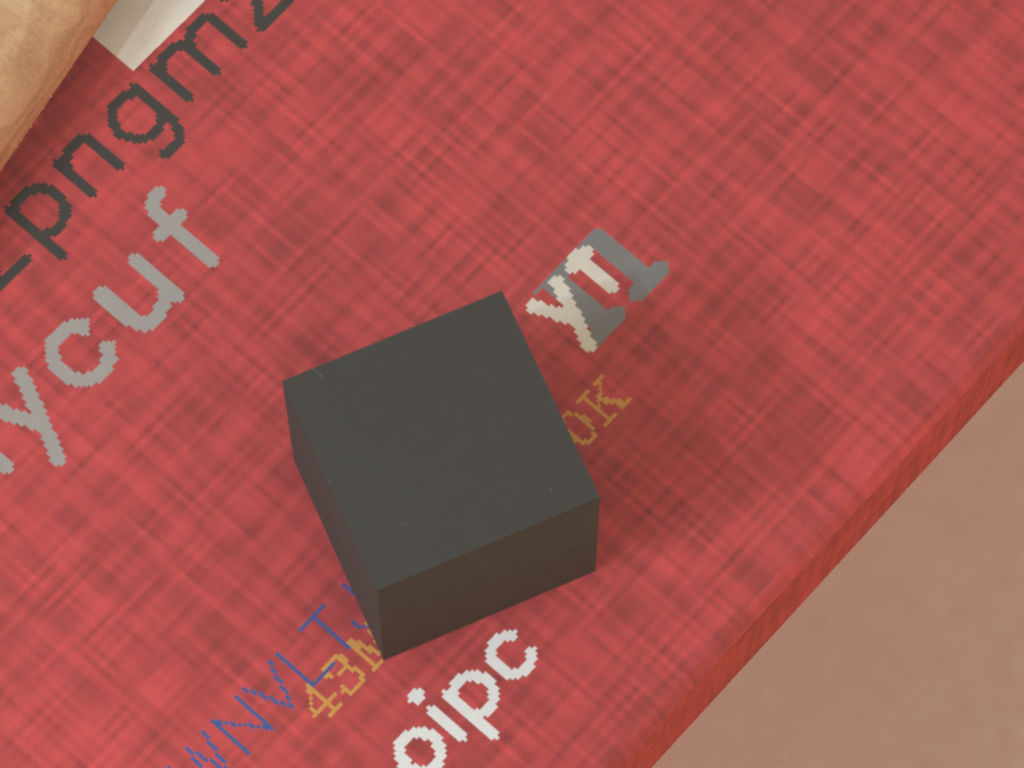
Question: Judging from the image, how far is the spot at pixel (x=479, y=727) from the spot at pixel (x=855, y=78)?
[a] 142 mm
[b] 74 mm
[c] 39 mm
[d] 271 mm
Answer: a

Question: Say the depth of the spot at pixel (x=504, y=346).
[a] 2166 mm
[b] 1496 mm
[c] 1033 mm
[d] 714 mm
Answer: d

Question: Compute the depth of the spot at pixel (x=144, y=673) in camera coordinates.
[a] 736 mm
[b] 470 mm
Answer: a

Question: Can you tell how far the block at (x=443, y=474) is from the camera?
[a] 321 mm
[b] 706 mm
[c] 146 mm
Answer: b

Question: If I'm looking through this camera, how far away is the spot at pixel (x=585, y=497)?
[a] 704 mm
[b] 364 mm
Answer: a

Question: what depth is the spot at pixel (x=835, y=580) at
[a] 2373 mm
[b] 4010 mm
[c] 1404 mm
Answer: c

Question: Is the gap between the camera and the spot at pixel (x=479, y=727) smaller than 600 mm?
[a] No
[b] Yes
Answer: a

